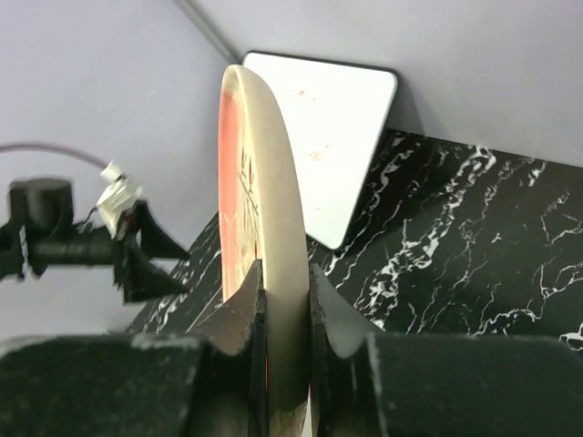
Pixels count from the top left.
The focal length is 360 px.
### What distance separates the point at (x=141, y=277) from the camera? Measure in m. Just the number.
0.481

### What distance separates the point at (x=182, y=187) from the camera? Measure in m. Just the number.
0.884

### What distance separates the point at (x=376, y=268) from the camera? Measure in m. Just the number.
0.547

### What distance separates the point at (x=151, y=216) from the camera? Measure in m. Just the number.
0.559

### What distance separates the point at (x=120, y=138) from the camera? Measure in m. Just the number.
0.767

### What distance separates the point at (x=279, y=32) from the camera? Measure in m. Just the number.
0.635

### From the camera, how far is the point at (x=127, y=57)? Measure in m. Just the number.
0.718

